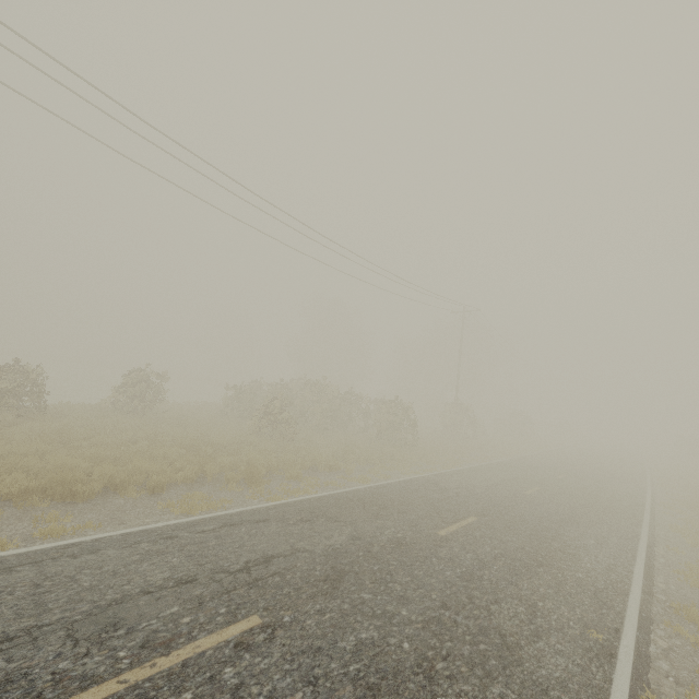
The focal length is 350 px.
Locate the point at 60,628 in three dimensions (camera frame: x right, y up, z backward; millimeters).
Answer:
(-3348, -3234, -4051)

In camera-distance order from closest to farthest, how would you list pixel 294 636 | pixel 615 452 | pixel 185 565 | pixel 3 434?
1. pixel 294 636
2. pixel 185 565
3. pixel 3 434
4. pixel 615 452

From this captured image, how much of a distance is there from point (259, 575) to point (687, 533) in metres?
15.2

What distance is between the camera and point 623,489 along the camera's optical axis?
18.2 m

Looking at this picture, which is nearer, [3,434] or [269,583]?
[269,583]

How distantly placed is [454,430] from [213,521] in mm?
25314

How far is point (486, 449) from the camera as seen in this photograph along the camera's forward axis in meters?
27.4

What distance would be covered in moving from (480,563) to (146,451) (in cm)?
1083

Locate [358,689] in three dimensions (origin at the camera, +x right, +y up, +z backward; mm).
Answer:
(102, -3742, -3844)

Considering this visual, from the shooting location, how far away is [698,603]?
757 cm

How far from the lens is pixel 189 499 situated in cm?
906

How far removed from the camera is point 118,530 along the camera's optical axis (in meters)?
6.92

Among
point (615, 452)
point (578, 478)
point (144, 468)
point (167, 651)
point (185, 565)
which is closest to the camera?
point (167, 651)

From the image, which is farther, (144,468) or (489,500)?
(489,500)

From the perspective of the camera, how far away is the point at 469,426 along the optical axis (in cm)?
3011

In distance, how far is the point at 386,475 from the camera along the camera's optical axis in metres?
14.3

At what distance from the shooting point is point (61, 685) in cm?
337

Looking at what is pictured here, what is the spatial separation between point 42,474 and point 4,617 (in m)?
5.92

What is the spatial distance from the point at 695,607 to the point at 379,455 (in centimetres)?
1169

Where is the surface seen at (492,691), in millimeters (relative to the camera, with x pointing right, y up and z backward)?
(1687, -4053, -4137)

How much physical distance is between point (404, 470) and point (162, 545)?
1177 cm

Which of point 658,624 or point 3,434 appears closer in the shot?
point 658,624
